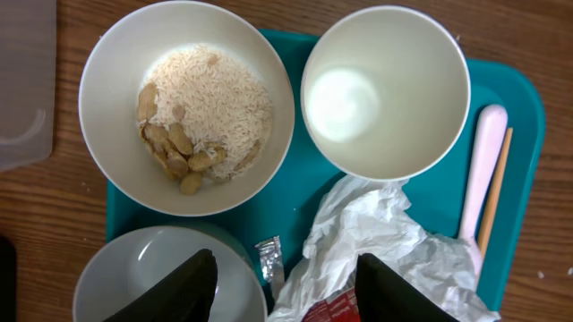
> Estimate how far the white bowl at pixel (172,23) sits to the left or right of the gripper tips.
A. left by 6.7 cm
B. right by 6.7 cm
A.
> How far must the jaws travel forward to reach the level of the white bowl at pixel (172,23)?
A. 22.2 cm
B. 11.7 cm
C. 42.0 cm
B.
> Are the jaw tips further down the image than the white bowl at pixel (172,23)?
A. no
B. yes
B.
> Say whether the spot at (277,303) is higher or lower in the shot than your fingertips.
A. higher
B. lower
B.
